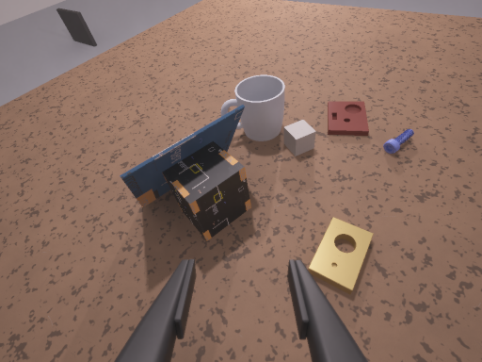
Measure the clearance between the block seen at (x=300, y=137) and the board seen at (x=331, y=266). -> 11.8cm.
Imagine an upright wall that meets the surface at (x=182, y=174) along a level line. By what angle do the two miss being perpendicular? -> 0°.
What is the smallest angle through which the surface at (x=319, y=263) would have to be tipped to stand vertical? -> 90°.
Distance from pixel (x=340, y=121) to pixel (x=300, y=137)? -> 9.3cm.
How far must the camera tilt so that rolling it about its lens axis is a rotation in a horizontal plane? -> 41°.
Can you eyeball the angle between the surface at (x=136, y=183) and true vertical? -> 29°.
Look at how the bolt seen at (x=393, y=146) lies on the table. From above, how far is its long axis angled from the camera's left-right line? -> 36°.
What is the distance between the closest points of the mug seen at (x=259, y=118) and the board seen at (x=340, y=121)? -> 7.1cm.
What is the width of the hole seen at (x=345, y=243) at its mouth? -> 2.2cm.
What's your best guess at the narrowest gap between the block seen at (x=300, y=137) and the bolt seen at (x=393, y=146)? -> 9.4cm.
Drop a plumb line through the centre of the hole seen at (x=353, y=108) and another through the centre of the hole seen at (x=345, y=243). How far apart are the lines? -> 24.7cm.
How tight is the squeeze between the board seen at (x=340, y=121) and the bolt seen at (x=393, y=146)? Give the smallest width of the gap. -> 3.1cm.
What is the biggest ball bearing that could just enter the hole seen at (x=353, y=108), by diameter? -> 2.6cm.
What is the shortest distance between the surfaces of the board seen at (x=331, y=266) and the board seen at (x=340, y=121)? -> 15.8cm.
